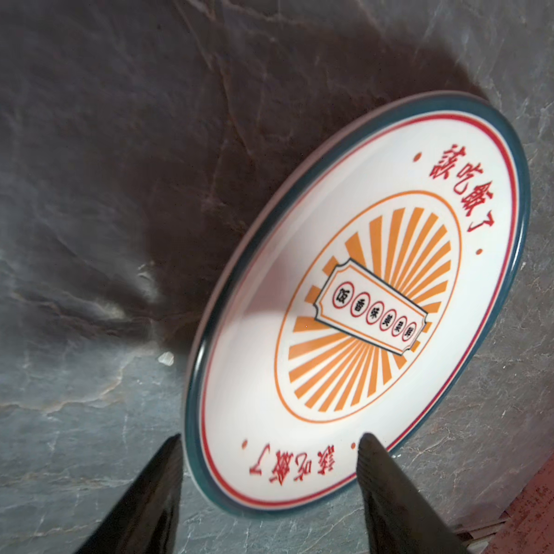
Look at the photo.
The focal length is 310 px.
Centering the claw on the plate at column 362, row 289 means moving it 3.9 cm to the right and 2.2 cm up.
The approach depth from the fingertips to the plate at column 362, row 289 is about 5.4 cm.
